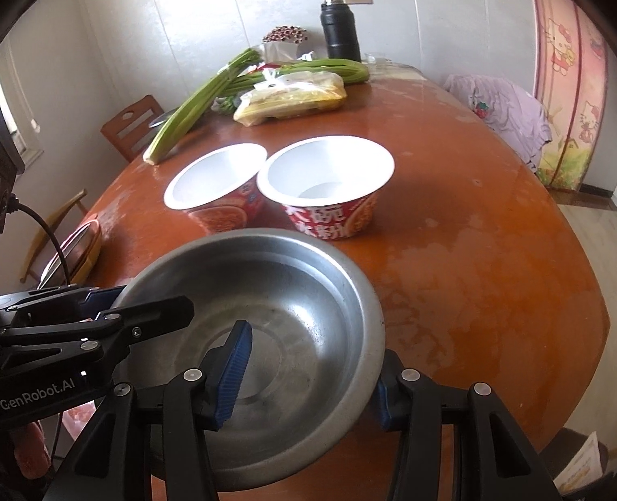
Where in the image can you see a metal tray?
[71, 252]

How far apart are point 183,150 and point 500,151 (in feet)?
1.90

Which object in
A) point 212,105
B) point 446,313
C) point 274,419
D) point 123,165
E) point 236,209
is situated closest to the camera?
point 274,419

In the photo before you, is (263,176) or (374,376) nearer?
(374,376)

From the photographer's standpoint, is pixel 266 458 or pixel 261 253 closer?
pixel 266 458

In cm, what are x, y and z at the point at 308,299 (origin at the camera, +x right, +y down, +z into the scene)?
(0.0, 2.8, 14.2)

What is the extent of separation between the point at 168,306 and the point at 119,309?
0.087 feet

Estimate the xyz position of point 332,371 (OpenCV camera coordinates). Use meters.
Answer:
(0.012, 0.060, 0.114)

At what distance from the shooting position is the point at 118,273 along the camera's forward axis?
23.9 cm

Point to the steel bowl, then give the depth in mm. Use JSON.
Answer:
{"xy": [291, 308], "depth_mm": 147}

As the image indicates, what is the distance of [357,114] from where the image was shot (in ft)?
1.29

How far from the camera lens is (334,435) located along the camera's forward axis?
6.5 centimetres

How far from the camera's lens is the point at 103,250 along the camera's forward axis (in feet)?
0.93

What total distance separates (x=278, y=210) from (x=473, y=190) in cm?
21.0

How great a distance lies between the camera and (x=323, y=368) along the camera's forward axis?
12.0 cm

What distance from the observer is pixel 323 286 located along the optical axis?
133 mm

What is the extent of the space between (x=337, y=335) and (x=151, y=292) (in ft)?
0.38

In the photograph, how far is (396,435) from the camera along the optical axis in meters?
0.11

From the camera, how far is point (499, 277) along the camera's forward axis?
0.509ft
